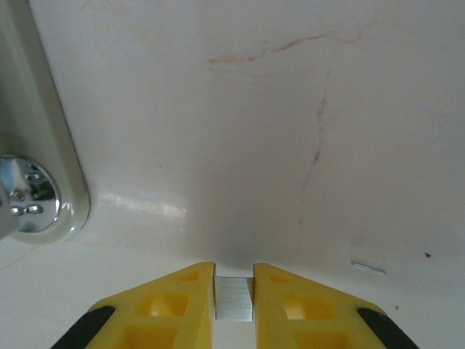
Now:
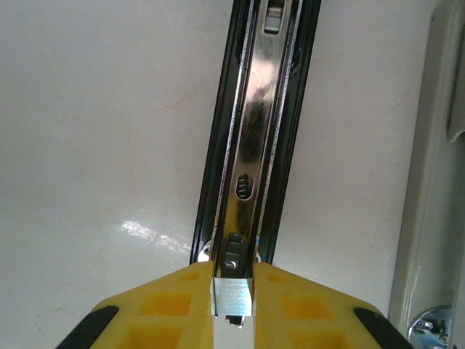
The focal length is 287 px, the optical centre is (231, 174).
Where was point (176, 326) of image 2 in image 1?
on the gripper
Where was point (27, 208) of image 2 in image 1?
out of view
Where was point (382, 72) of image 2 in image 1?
out of view
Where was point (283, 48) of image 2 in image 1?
out of view
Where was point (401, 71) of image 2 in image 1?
out of view
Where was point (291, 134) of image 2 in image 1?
moved
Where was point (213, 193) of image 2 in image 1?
moved
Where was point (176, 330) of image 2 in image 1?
on the gripper
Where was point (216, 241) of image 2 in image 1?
moved
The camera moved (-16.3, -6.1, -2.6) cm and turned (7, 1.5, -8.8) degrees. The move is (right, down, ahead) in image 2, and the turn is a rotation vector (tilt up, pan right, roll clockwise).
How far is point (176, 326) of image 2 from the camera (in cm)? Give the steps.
Same point in image 1: it moves with the camera, so can't triangulate
Depth ≈ 5.8 cm
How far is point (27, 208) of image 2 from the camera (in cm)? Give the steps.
Same point in image 1: out of view, so can't triangulate
Depth ≈ 14.0 cm
